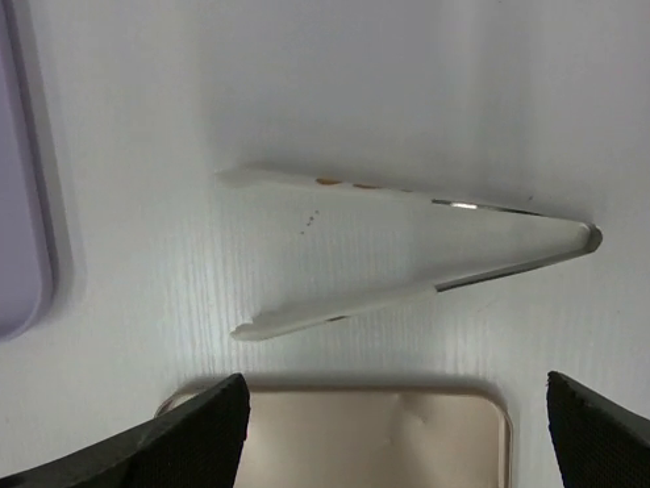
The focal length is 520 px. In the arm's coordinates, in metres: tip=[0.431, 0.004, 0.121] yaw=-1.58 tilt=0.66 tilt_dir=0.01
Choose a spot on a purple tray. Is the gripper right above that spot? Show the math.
Purple tray: pixel (16, 257)
Where the gripper would land: (399, 314)
Error right in the picture ≈ -0.188 m
Error up in the picture ≈ 0.030 m
Picture right, in the arm's axes = (cos(yaw), sin(yaw)) = (cos(-1.58), sin(-1.58)) = (-0.009, -1.000)
Picture up, in the arm's axes = (-sin(yaw), cos(yaw)) = (1.000, -0.009)
Move = error right × picture right + error up × picture up = -0.188 × (-0.009, -1.000) + 0.030 × (1.000, -0.009) = (0.032, 0.188) m
Goal = tip + move = (0.431, 0.004) + (0.032, 0.188) = (0.463, 0.192) m
Distance to move = √(0.032² + 0.188²) = 0.191 m
Lined up (within 0.02 m)? 0.191 ≥ 0.02, so no
